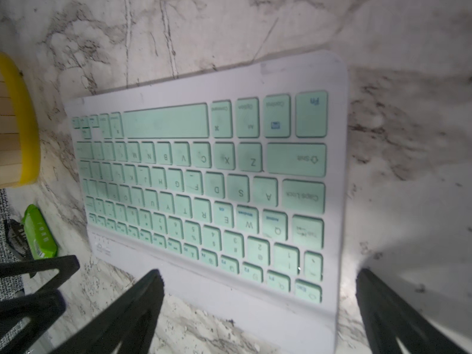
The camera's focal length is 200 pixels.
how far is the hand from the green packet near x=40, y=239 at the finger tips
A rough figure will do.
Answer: Approximately 33 centimeters
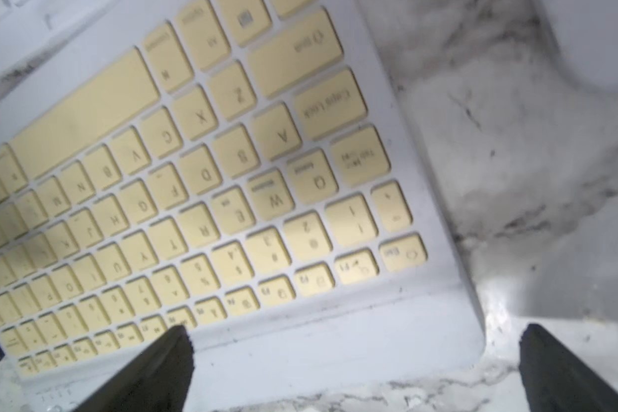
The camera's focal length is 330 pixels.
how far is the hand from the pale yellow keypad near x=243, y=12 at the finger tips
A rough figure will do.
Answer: Approximately 10 centimeters
